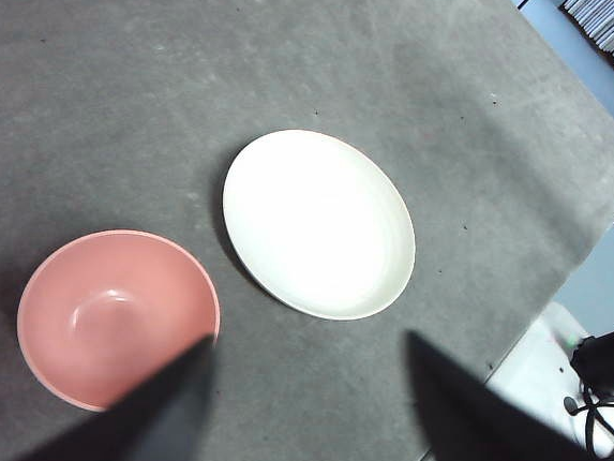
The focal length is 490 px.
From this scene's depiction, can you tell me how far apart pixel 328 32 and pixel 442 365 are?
0.604 metres

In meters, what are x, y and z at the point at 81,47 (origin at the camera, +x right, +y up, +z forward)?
(-0.210, 0.171, 0.459)

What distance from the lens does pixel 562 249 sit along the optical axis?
0.633m

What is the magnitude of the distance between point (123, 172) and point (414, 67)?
44.1 cm

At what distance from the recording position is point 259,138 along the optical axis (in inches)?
18.52

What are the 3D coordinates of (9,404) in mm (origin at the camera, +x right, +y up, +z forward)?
(-190, -111, 315)

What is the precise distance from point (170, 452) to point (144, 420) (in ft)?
0.046

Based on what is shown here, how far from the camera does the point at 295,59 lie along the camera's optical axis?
58.1 centimetres

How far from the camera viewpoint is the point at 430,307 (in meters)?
0.496

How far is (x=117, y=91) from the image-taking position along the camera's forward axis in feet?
1.487

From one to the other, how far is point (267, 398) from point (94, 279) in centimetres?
15.8

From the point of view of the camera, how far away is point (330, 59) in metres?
0.610

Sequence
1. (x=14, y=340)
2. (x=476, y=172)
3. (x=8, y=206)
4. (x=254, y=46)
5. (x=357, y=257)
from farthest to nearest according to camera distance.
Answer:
(x=476, y=172) → (x=254, y=46) → (x=357, y=257) → (x=8, y=206) → (x=14, y=340)

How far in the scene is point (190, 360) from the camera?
106 millimetres

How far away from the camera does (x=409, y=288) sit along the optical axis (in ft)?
1.627

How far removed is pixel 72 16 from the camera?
18.51 inches

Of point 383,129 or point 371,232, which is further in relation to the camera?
point 383,129

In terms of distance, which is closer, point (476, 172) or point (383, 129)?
point (383, 129)

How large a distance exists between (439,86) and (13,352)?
0.596 m

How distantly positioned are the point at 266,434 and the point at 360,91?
41.6cm

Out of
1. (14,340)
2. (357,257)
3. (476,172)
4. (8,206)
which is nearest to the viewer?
(14,340)

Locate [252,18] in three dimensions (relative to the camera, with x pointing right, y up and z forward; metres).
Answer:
(-0.065, 0.252, 0.582)
